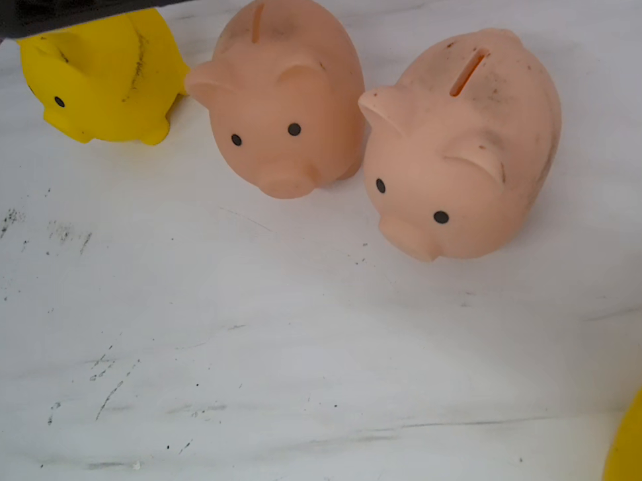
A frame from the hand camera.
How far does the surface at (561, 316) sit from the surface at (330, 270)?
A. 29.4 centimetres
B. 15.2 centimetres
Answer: B
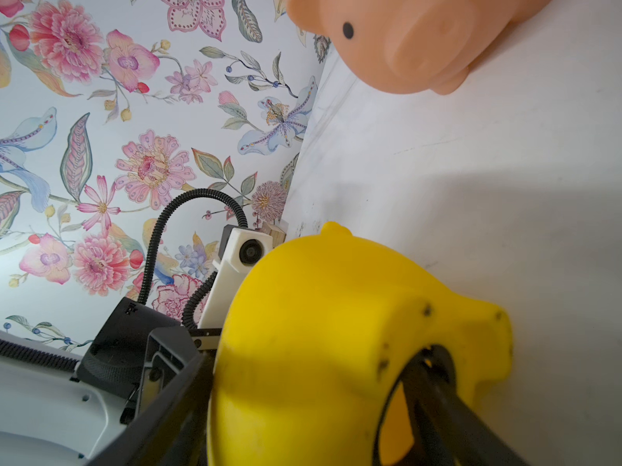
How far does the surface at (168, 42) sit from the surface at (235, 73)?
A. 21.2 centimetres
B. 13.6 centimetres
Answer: B
